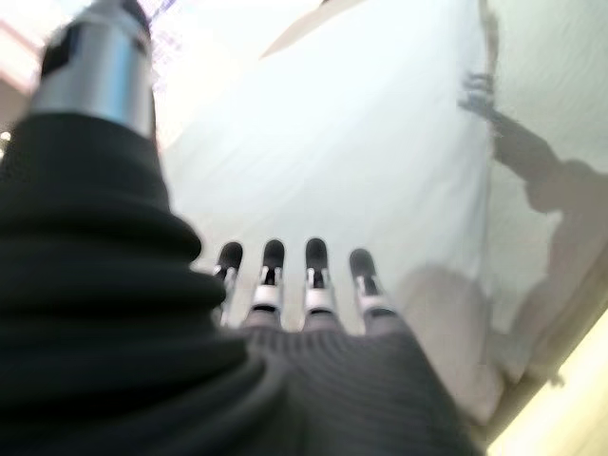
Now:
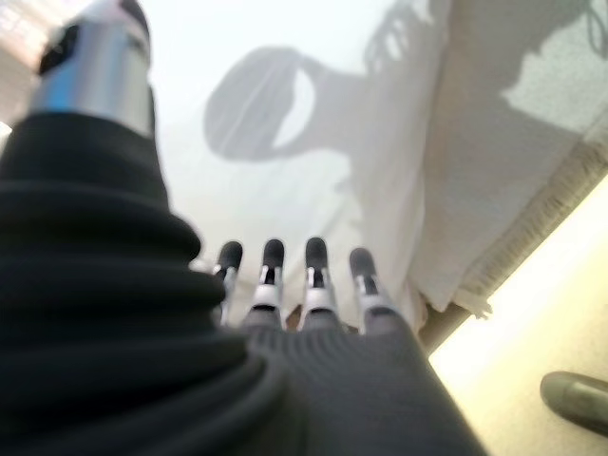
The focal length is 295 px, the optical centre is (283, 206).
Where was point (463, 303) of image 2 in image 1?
[536, 373]
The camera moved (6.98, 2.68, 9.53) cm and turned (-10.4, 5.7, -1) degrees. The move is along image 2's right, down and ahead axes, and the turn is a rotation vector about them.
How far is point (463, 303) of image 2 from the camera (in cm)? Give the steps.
In image 1: (536, 373)
Lens distortion: too large to triangulate
Estimated depth ≈ 35.3 cm
